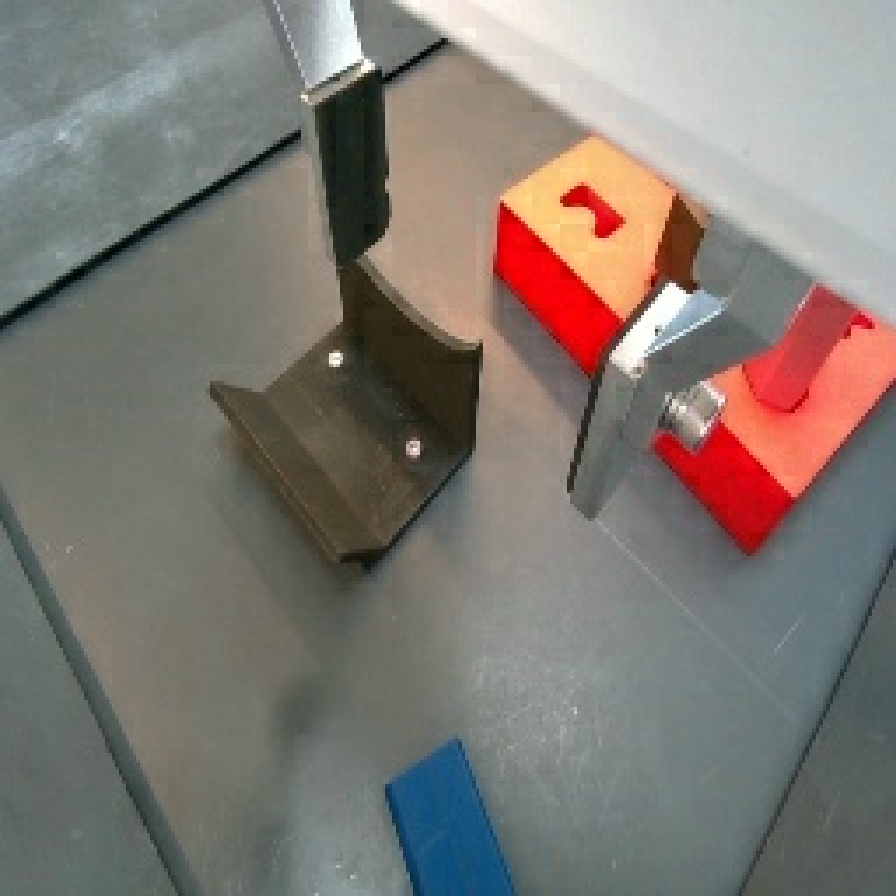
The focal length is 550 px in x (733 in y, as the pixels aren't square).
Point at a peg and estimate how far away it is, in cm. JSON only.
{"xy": [449, 824], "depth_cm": 24.1}
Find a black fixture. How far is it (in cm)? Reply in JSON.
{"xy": [355, 439], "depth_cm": 34.0}
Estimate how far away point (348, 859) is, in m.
0.248
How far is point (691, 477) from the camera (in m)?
0.329
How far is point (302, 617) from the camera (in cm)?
29.8
